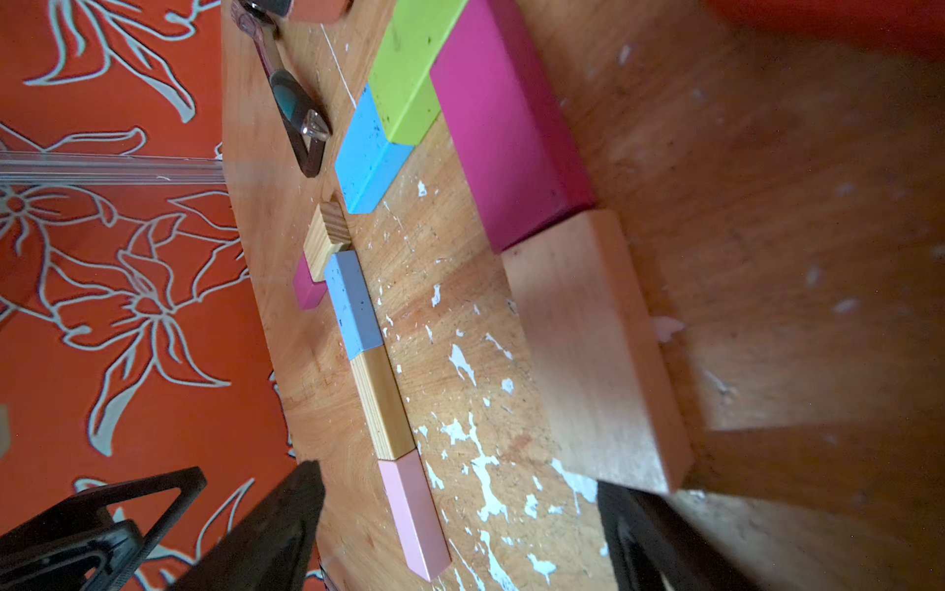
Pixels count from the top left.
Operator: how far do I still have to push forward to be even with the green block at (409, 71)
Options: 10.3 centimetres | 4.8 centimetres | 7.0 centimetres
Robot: 7.0 centimetres
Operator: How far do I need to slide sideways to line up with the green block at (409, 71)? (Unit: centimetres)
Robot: Left by 2.0 centimetres.
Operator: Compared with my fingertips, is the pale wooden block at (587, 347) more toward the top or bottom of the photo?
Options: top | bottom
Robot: top
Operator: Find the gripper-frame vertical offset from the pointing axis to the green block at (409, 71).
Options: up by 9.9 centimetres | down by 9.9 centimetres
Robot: up by 9.9 centimetres
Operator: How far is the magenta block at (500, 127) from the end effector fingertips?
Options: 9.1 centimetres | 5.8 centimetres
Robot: 9.1 centimetres
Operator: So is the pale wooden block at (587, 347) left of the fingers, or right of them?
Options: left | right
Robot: right
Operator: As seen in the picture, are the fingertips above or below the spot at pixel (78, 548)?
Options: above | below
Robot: above
